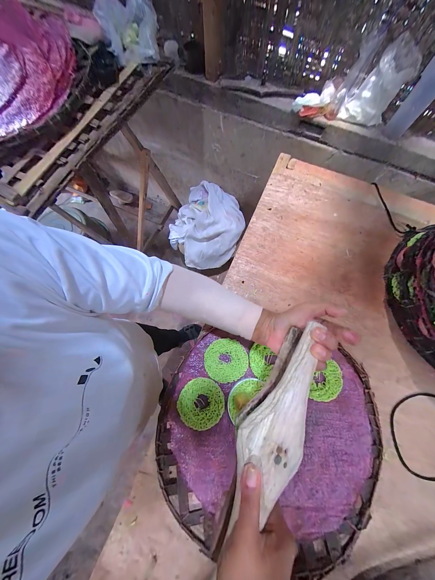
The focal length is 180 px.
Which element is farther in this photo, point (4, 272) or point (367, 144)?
point (367, 144)

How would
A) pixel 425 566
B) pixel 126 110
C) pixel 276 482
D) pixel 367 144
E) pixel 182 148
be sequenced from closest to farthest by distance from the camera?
pixel 276 482
pixel 425 566
pixel 126 110
pixel 367 144
pixel 182 148

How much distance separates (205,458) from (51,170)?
27.16 inches

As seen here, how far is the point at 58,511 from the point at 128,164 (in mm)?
1726

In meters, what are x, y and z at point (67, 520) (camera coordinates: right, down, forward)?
(-0.141, 0.217, 0.174)

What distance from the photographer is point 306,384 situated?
205mm

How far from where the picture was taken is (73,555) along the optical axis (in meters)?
0.99

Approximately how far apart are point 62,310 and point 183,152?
125.2cm

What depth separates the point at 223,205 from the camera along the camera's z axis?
1127mm

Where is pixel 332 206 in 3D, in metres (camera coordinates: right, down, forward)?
(0.280, -0.205, 0.451)

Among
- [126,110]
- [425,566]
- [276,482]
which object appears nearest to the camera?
[276,482]

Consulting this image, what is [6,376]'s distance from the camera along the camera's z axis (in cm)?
15.1

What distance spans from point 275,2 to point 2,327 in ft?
3.42

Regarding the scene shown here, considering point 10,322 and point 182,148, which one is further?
point 182,148

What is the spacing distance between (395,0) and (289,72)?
0.883 ft

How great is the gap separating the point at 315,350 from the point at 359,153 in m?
0.85

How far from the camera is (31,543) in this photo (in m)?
0.15

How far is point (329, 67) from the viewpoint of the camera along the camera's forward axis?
1.982 ft

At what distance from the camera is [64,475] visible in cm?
18.2

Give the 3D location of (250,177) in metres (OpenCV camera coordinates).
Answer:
(0.171, -0.578, 0.951)

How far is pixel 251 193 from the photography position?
1.03m

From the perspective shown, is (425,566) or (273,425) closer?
(273,425)

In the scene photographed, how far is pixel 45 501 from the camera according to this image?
16.2 centimetres
